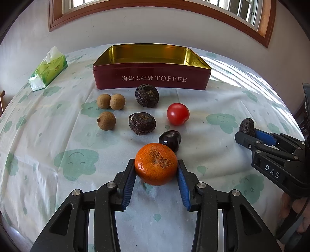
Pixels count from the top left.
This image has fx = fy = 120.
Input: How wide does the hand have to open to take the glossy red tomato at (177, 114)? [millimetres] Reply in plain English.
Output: Side to side, the width of the glossy red tomato at (177, 114) is about 31 millimetres.
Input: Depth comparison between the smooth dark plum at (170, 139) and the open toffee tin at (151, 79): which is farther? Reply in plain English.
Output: In this photo, of the smooth dark plum at (170, 139) and the open toffee tin at (151, 79), the more distant one is the open toffee tin.
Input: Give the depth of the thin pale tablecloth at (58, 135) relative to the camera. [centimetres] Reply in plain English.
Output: Seen from the camera, the thin pale tablecloth at (58, 135) lies at a depth of 13.9 centimetres.
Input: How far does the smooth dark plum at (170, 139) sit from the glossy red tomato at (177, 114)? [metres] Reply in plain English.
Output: The glossy red tomato at (177, 114) and the smooth dark plum at (170, 139) are 0.040 metres apart.
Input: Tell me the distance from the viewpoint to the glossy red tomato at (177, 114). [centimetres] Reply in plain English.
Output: The glossy red tomato at (177, 114) is at a depth of 15.0 centimetres.
